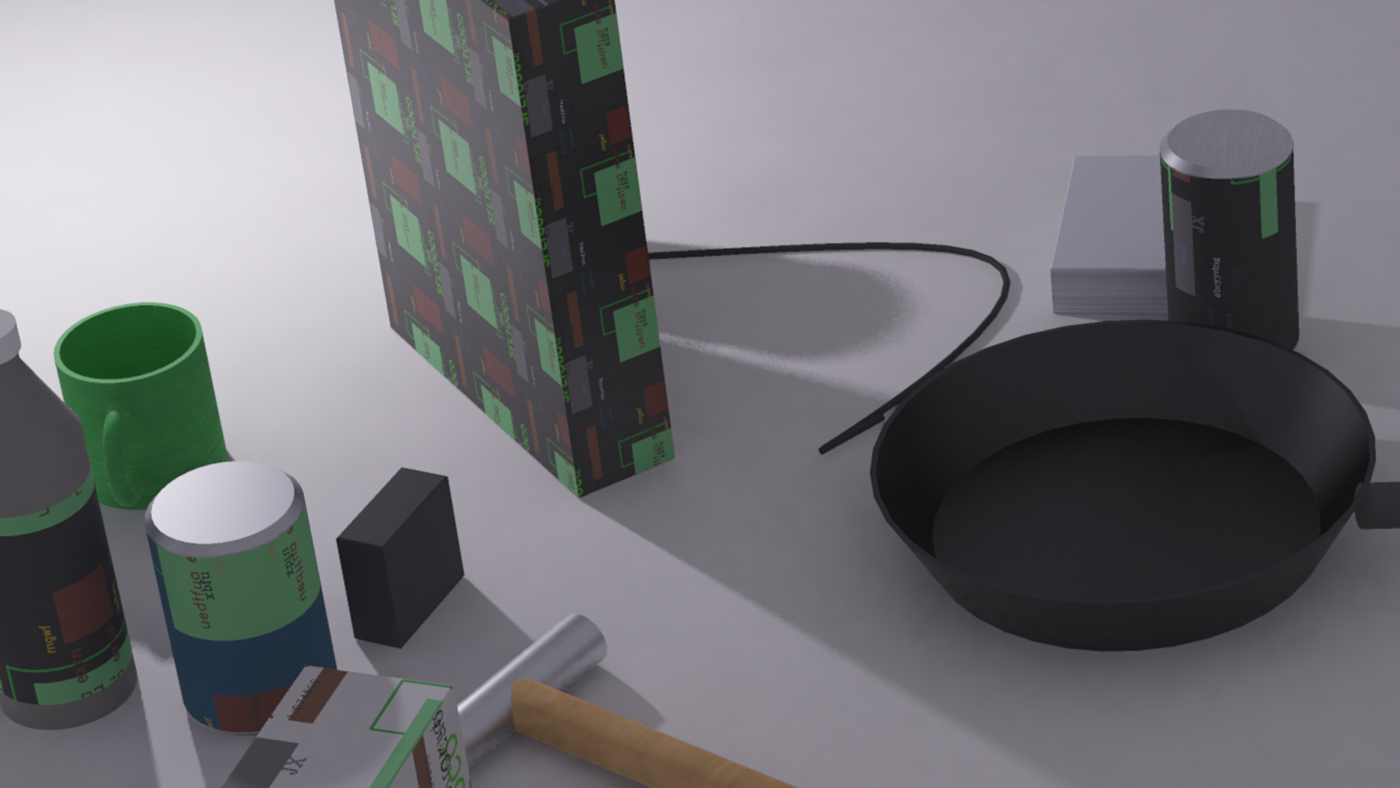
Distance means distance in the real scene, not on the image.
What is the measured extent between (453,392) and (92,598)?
0.980 feet

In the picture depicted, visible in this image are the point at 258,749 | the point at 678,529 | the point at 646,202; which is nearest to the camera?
the point at 258,749

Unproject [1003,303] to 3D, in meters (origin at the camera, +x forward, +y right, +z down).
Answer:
(2.160, 0.160, -0.048)

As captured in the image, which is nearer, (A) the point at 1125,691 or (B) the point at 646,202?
(A) the point at 1125,691

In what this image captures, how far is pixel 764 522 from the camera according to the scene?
79.45 inches

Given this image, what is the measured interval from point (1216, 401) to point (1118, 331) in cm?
6.0

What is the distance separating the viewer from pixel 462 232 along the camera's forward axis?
205.9cm

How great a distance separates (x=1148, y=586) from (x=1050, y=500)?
0.288ft

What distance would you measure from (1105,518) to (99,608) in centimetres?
48.2

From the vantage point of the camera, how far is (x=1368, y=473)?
1.920 metres

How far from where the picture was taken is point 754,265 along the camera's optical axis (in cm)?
222.3

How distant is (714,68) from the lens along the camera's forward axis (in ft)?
7.925

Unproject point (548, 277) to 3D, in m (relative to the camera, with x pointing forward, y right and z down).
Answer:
(1.982, -0.073, -0.056)

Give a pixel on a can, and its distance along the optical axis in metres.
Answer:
(238, 590), 1.867 metres

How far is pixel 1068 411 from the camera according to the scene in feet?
6.739

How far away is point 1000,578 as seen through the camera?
1951mm

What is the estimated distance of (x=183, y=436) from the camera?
6.800 feet

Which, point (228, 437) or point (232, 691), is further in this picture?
point (228, 437)
